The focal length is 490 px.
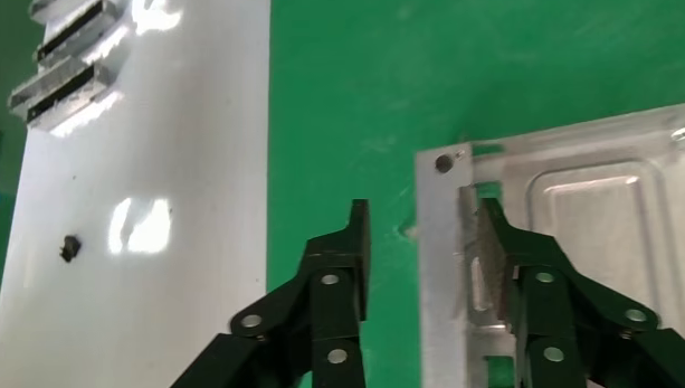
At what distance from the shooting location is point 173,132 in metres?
0.535

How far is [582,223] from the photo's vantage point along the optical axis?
0.190 metres

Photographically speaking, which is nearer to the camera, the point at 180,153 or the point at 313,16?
the point at 313,16

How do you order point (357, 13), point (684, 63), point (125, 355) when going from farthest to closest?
point (125, 355)
point (357, 13)
point (684, 63)

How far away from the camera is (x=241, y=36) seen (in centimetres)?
51.8

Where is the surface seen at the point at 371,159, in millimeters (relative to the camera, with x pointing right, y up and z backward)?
(15, 18, -250)

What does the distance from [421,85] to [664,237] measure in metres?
0.132

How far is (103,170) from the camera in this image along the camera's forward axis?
58.6 cm

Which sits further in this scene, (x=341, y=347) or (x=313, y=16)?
(x=313, y=16)

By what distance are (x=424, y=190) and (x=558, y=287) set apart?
0.106m

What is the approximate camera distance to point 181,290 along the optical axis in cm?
47.1

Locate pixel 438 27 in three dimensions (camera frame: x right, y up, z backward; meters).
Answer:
(0.050, 0.087, -0.251)

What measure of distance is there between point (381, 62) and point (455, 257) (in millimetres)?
121

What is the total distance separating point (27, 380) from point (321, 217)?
1.620 ft

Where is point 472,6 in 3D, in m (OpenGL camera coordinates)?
(0.066, 0.096, -0.245)

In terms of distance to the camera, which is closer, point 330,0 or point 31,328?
point 330,0

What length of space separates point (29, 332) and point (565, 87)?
62.2 centimetres

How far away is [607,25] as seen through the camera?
0.206 metres

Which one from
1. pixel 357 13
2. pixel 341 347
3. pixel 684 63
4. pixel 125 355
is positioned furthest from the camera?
pixel 125 355

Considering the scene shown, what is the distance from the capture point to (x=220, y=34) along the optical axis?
21.19 inches

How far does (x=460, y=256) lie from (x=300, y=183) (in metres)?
0.107

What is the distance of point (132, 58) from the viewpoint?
613mm

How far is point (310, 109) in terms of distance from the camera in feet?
0.919
